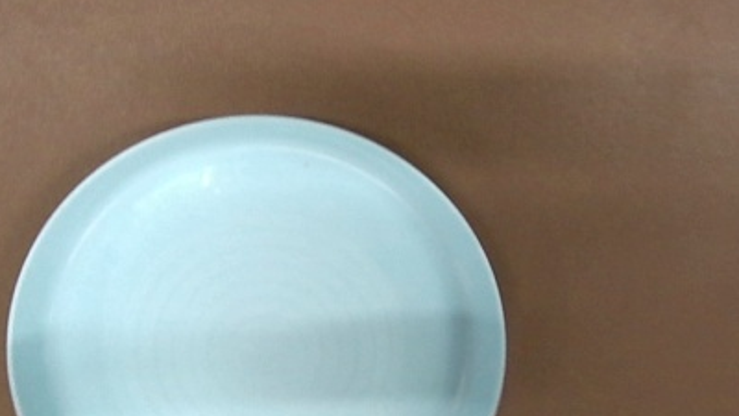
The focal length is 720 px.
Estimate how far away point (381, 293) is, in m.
0.279
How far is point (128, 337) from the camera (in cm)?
27.4
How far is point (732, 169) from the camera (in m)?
0.291
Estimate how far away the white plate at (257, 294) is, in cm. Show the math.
Real size ≈ 18.2 cm
Opposite edges: (8, 347), (496, 292)
Apparent size = √((496 - 8)² + (347 - 292)²) = 491 px
Depth = focal length × real size / apparent size = 720 × 18.2 / 491 = 26.7 cm
